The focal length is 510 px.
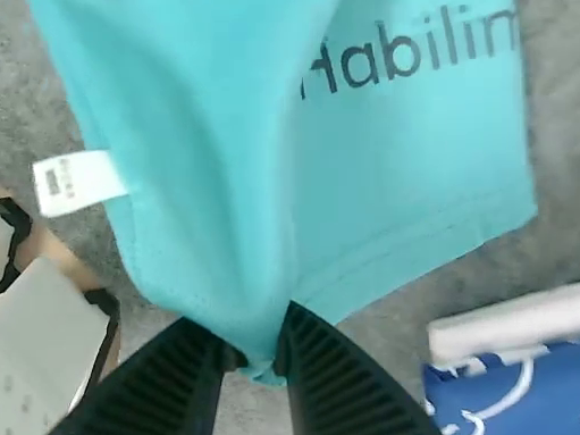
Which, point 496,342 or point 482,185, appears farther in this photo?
point 496,342

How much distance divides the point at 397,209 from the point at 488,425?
0.340 feet

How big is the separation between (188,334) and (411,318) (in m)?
0.148

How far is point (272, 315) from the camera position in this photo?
0.120 meters

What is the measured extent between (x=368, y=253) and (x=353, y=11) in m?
0.087

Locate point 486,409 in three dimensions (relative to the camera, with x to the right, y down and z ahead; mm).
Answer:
(82, 80, 213)

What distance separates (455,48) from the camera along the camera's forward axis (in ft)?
0.571

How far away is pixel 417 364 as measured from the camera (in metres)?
0.247

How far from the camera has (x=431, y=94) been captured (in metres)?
0.179

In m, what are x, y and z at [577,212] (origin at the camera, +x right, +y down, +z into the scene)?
(0.121, -0.002, 0.215)

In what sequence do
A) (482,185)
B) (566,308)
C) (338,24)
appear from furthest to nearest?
1. (566,308)
2. (482,185)
3. (338,24)

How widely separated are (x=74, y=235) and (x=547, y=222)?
201 mm

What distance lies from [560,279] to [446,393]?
7.4 cm

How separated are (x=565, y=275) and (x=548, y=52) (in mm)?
98

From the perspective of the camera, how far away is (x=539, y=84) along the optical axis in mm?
194

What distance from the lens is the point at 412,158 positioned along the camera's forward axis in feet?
0.613

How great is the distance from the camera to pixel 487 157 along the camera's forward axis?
191 millimetres

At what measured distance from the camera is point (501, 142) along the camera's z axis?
0.622 feet

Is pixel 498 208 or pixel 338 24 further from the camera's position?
pixel 498 208

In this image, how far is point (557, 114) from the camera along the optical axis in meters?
0.199

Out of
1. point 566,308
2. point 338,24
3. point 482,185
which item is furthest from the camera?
point 566,308

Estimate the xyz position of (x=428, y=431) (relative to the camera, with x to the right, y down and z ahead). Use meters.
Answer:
(0.023, 0.036, 0.085)
